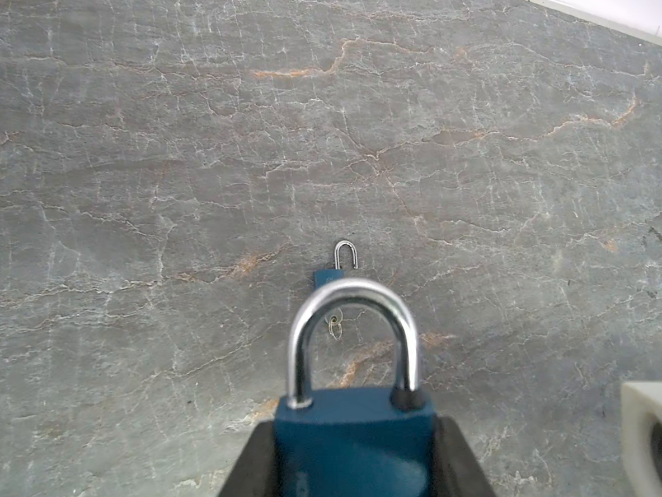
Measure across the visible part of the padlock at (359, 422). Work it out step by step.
Actual size ≈ 3.5 cm
Edges: (274, 422), (433, 422)
Size in the image = 433 − 274 = 159 px
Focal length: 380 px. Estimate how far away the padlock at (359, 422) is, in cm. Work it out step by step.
Depth = focal length × actual size ÷ size in the image = 380 × 3.5 ÷ 159 = 8.4 cm
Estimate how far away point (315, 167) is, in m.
0.34
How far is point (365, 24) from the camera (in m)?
0.40
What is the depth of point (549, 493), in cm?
31.2
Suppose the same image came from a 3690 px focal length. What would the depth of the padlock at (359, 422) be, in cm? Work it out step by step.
Depth = focal length × actual size ÷ size in the image = 3690 × 3.5 ÷ 159 = 81.2 cm
